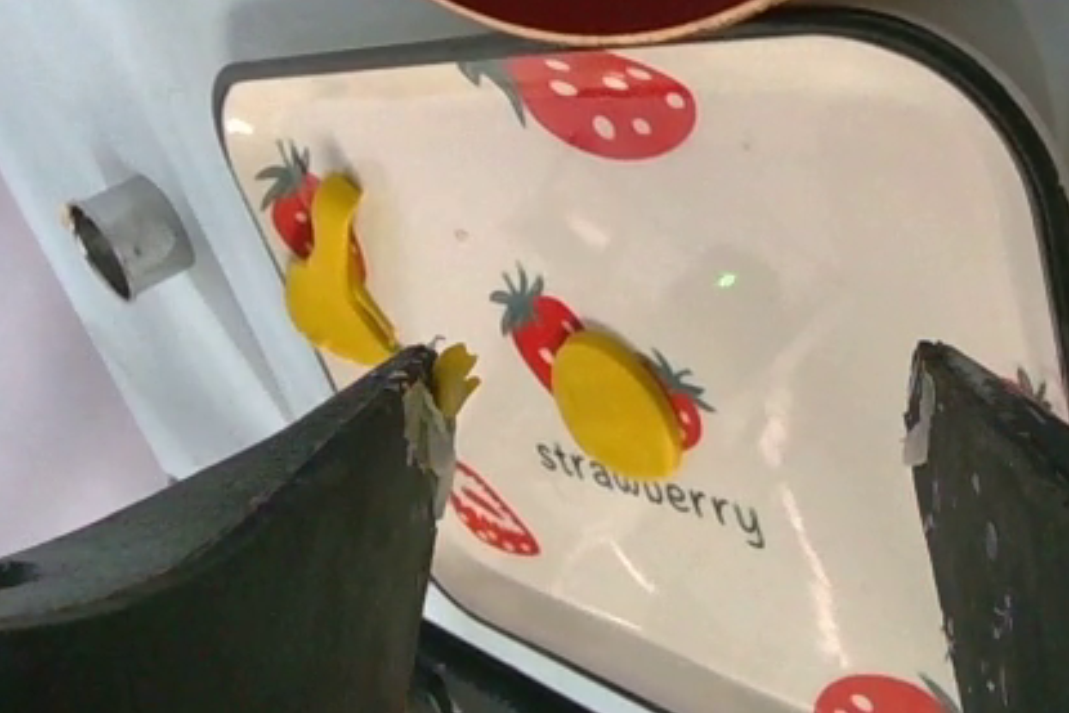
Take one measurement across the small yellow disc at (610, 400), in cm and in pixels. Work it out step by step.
Actual size: about 5.4 cm
Edge pixels: (568, 337), (661, 477)
Apparent size = sqrt((661 - 568)^2 + (477 - 337)^2) = 168 px
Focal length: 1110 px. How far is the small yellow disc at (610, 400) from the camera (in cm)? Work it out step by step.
Depth = focal length * actual size / apparent size = 1110 * 5.4 / 168 = 35.7 cm
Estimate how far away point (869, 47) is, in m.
0.211
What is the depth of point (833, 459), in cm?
29.8
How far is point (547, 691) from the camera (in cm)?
55.2
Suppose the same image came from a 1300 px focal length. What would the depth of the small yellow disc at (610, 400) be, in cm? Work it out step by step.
Depth = focal length * actual size / apparent size = 1300 * 5.4 / 168 = 41.8 cm
